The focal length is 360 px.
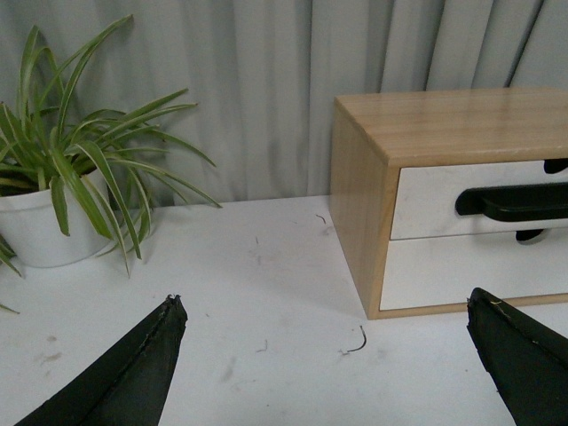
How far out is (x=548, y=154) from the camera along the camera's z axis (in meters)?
0.33

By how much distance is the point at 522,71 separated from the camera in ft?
1.88

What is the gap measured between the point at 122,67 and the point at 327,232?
1.346ft

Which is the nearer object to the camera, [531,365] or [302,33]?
[531,365]

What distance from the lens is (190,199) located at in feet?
2.19

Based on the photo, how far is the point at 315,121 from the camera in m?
0.59

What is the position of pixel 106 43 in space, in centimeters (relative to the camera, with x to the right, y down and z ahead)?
(-26.0, -25.6, 51.2)

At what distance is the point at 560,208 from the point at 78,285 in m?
0.57

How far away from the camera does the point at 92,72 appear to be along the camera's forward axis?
530 millimetres

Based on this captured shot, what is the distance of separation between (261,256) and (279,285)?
7.2 centimetres

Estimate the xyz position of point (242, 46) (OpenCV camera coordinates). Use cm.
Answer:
(-6.1, -25.6, 52.5)

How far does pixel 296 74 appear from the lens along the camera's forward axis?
55.5cm

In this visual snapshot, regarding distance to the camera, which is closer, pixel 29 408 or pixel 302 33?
pixel 29 408

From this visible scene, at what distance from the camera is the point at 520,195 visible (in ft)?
1.10

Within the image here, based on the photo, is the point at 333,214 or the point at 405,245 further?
the point at 333,214

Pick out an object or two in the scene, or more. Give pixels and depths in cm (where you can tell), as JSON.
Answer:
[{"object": "cabinet", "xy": [364, 196]}, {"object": "white pot", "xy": [40, 226], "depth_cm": 48.5}]

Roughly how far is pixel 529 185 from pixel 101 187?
21.15 inches

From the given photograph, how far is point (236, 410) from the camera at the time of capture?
1.098 feet
